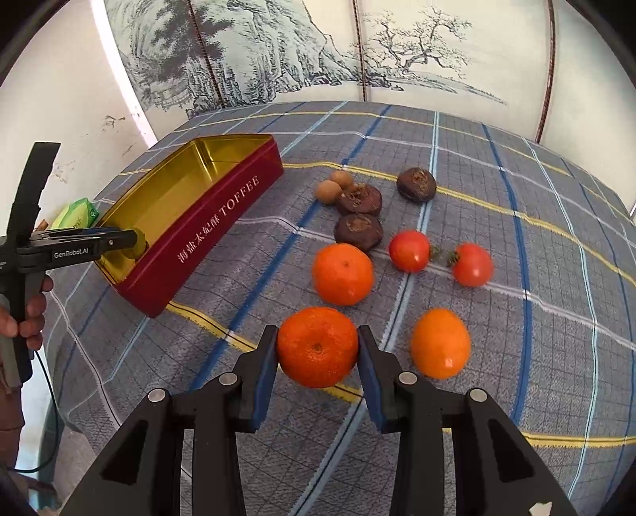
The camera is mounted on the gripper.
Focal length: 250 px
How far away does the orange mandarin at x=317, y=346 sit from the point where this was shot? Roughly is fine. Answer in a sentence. From the lens, the orange mandarin at x=317, y=346 is about 9cm away.
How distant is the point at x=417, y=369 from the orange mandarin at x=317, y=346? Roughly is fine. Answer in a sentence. As the crow flies, the orange mandarin at x=317, y=346 to the point at x=417, y=369 is 8cm.
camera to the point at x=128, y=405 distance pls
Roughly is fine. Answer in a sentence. The point at x=128, y=405 lies at roughly 12cm from the camera.
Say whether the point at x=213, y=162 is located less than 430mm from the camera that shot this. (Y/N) Y
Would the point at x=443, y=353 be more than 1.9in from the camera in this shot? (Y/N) Y
